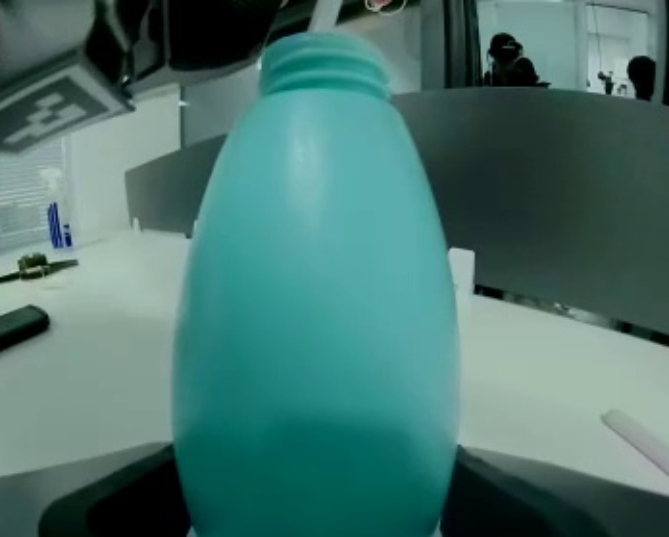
From the lens, the spot at <445, 176> is about 14 inches away.
Ranking the spot at <573, 389> and the spot at <383, 487> by depth, the farther comes out as the spot at <573, 389>.
The scene depth at the spot at <527, 430> is 5 inches.
The z-distance from the camera to the spot at <58, 295> is 12 inches.
The estimated depth of the spot at <79, 437> from the camera is 4 inches.
